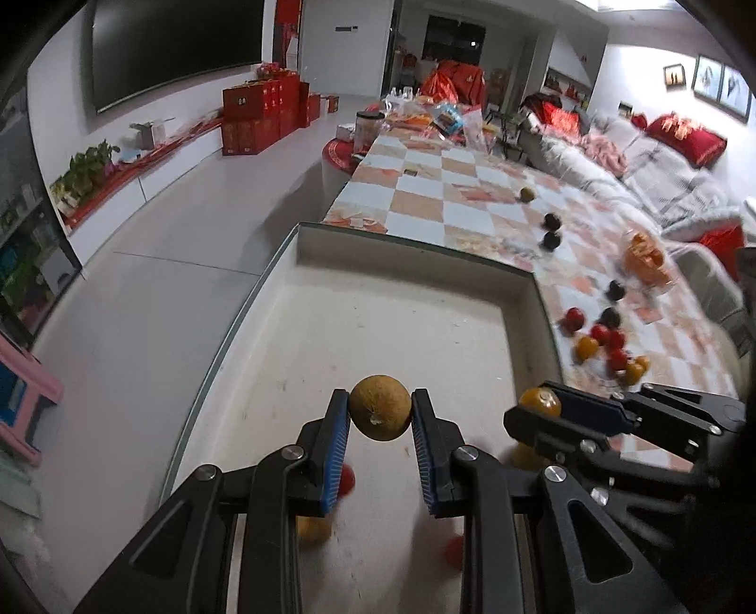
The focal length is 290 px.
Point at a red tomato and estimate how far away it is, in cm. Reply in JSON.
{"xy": [599, 331], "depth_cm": 22.1}
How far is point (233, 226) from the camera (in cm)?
115.5
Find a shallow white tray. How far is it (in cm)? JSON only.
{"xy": [345, 305], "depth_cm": 21.8}
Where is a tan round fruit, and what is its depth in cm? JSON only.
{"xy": [379, 399], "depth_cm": 10.5}
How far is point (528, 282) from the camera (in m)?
0.229
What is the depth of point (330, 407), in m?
0.102
